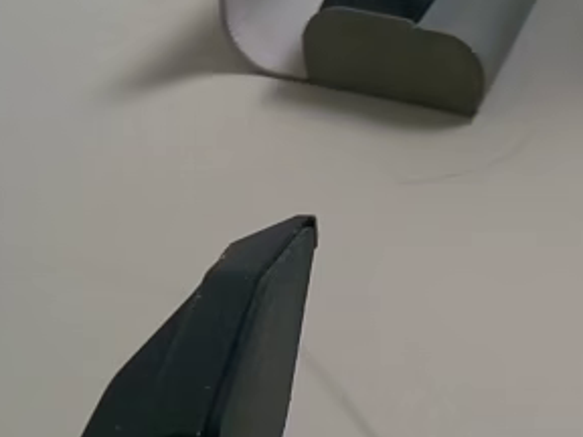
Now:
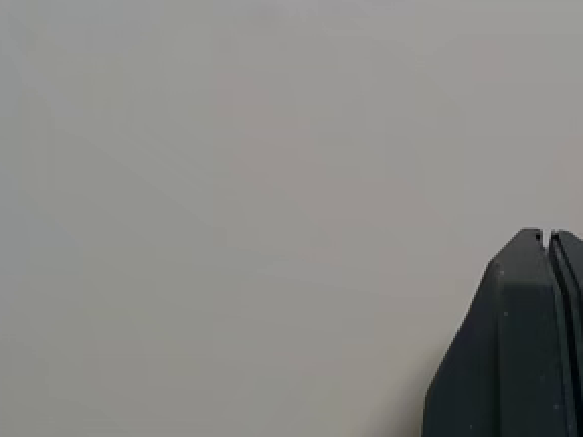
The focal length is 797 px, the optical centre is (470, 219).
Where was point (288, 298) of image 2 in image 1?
[135, 44]
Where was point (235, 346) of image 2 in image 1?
[102, 61]
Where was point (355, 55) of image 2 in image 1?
out of view
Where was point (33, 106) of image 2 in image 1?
out of view
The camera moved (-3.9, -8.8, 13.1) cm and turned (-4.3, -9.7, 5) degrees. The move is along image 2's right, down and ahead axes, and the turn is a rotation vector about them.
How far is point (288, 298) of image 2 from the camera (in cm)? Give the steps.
Same point in image 1: (135, 44)
Lens distortion: small
Without the rotation = (135, 44) rotated by (4.3, 9.7, -5) degrees = (264, 15)
Parallax in y = 15 - 298 = -283 px
Pixels from centre = 15 - 219 = -204 px
Depth = (focal length * move down - pixels from centre * move ahead) / parallax = (797 * (-8.8) - (-204) * 13.1) / (-283) = (-7013.6 - (-2672.4)) / (-283) = -4341.2 / (-283) = 15.3 cm
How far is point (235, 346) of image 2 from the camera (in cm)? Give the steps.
Same point in image 1: (102, 61)
Lens distortion: small
Without the rotation = (102, 61) rotated by (4.3, 9.7, -5) degrees = (237, 35)
Parallax in y = 35 - 346 = -311 px
Pixels from centre = 35 - 219 = -184 px
Depth = (focal length * move down - pixels from centre * move ahead) / parallax = (797 * (-8.8) - (-184) * 13.1) / (-311) = (-7013.6 - (-2410.4)) / (-311) = -4603.2 / (-311) = 14.8 cm
